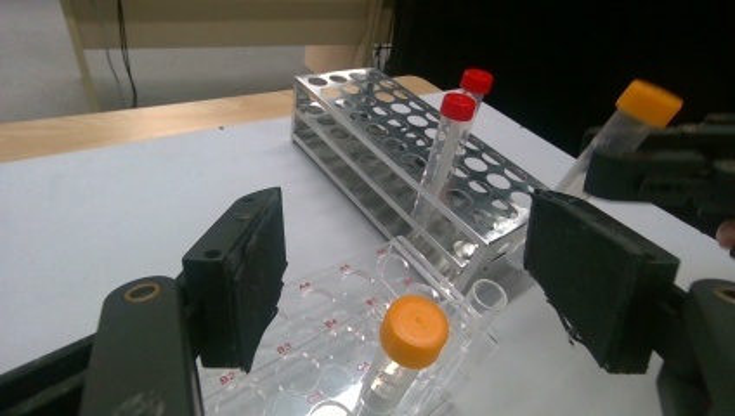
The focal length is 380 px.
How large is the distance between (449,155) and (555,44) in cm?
98.9

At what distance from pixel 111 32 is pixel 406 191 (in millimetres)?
1422

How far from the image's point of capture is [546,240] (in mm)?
93

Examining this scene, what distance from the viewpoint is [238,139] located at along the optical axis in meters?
0.392

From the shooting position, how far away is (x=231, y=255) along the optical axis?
0.223 feet

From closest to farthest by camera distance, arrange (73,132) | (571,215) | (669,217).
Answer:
(571,215) → (73,132) → (669,217)

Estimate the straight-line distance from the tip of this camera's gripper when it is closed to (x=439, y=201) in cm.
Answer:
14.6

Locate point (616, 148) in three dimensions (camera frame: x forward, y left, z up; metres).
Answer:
(0.163, -0.109, 0.026)

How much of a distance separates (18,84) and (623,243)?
228.1 centimetres

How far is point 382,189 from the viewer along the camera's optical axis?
300 millimetres

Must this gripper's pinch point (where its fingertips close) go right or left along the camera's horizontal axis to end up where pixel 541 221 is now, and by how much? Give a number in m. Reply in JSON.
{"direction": "right", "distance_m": 0.034}

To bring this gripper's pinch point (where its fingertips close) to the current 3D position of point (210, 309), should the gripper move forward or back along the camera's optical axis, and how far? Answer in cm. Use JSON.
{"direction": "back", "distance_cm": 4.3}

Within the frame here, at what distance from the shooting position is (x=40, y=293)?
227mm

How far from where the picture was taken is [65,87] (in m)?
1.683

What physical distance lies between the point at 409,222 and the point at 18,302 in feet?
0.821

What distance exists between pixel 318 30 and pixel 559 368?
166.8 cm

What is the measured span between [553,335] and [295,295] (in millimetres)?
206

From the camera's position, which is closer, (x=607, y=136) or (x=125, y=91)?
(x=607, y=136)

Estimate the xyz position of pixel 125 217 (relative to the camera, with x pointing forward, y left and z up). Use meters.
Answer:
(0.284, 0.184, -0.007)

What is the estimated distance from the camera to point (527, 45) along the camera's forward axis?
1090 mm

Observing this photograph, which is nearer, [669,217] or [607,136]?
[607,136]

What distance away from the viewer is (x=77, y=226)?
0.884ft

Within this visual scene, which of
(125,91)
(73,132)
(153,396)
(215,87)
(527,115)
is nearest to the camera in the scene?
(153,396)

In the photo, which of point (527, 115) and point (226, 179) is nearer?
point (226, 179)

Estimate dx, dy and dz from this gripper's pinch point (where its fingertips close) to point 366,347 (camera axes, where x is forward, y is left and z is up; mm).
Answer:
(55, 10, -60)

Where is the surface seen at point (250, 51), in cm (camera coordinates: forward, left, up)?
(239.1, 74.8, 100.3)

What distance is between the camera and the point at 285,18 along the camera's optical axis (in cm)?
153.3
